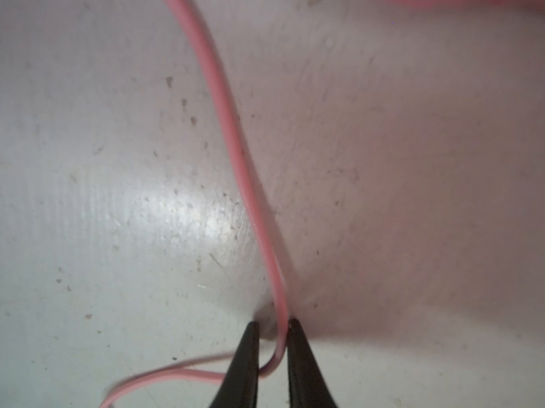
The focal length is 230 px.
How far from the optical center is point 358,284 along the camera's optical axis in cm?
8.3

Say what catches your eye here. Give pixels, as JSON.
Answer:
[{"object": "thin pink cable", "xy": [237, 152]}]

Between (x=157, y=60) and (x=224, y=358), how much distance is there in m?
0.115

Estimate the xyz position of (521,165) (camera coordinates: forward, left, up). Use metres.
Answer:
(0.062, -0.068, 0.010)

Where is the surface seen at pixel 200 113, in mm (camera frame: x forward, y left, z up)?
(68, 21, 25)

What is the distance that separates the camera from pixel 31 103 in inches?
2.88

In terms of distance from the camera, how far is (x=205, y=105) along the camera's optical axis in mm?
67

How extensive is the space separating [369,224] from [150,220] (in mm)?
77

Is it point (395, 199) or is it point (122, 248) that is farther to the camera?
point (122, 248)

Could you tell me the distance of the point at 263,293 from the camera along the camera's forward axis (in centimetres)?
9.1

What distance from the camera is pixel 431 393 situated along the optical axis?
0.099 metres

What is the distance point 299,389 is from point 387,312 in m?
0.044

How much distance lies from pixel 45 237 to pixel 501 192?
16.2 cm

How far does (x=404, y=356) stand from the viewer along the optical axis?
94 mm

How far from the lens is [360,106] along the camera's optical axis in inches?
2.44

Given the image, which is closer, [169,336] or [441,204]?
[441,204]

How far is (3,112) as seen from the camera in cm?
7.6
